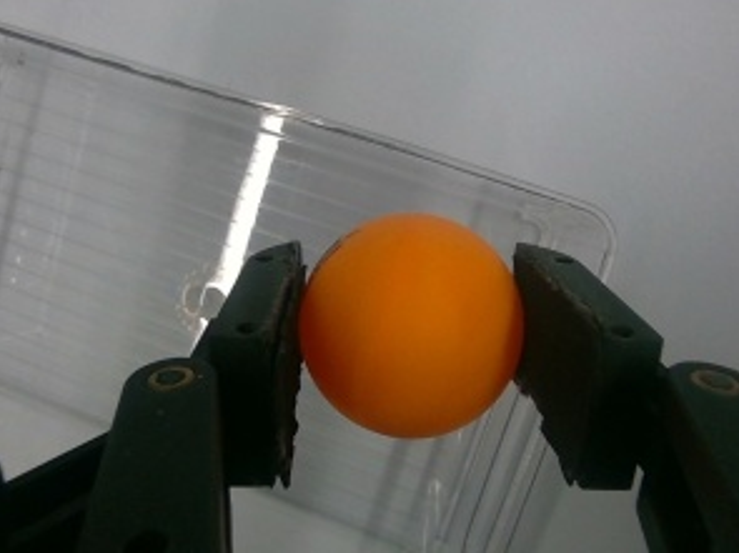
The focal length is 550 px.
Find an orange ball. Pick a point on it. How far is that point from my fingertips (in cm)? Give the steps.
Where the fingertips would meet: pixel (407, 289), depth ≈ 11.4 cm
Orange ball: pixel (409, 316), depth ≈ 7.6 cm
Ahead = object depth - fingertip depth = 7.6 - 11.4 = -3.8 cm
Right of the fingertips ≈ -0.3 cm
Down from the fingertips ≈ 0.1 cm
Straight-line distance = √(ahead² + right² + down²) = √((-3.8)² + (-0.3)² + 0.1²) = 3.8 cm
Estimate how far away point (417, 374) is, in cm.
7.6
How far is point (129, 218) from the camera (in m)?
0.240
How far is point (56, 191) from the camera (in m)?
0.245
